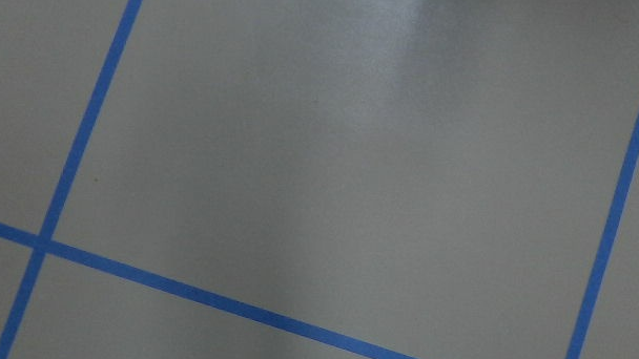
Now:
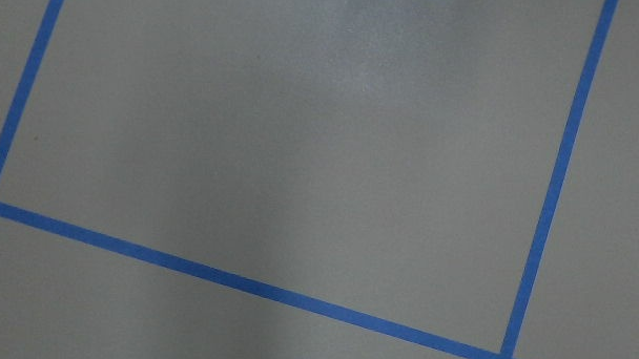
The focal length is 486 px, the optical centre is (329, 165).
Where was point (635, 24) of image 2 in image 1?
out of view
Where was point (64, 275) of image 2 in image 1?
[121, 317]
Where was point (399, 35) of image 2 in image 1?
[454, 82]
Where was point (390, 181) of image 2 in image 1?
[444, 226]
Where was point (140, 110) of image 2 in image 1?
[198, 154]
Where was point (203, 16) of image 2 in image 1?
[261, 61]
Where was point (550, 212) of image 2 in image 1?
[602, 259]
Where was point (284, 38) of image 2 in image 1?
[340, 84]
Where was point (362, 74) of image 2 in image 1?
[416, 120]
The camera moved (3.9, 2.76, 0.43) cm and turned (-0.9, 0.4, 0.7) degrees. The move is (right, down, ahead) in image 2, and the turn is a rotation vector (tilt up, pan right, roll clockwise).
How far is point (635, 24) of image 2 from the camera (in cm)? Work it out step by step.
Match in image 1: out of view, so can't triangulate
Estimated depth ≈ 37.5 cm
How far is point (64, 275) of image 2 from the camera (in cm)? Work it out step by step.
Match in image 1: (121, 317)
Lens distortion: small
Corrected for the turn = (121, 317) rotated by (0.9, -0.4, -0.7) degrees = (120, 312)
Disparity in x = 120 - 64 = 56 px
Pixels from centre = 120 - 329 = -209 px
Depth = (focal length × move right - pixels from centre × move ahead) / disparity = (486 × 3.9 - (-209) × 0.43) / 56 = (1895.4 - (-89.87)) / 56 = 1985.27 / 56 = 35.5 cm
